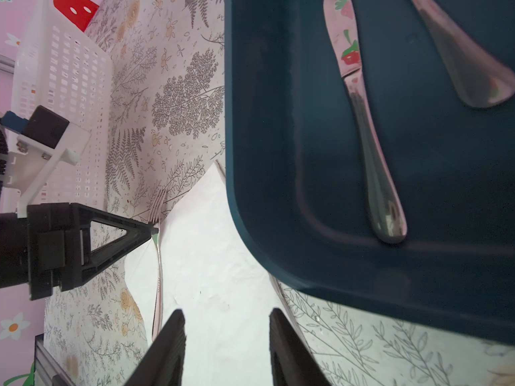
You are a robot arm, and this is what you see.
Give the fingertip-relative position of the dark blue tray @ column 460, row 274, gripper frame.
10.3 centimetres right, 1.4 centimetres up and 1.0 centimetres forward.
How much further along its pointing direction must the tool tip go to reach the level of the white perforated basket @ column 62, row 78?
Roughly 28.9 centimetres.
Along the hand's own axes, what displacement gets it to the knife @ column 387, row 217?
9.0 centimetres right, 2.2 centimetres up and 4.2 centimetres forward.
On which side, left or right, of the fingers is the white perforated basket @ column 62, row 78?
Left.
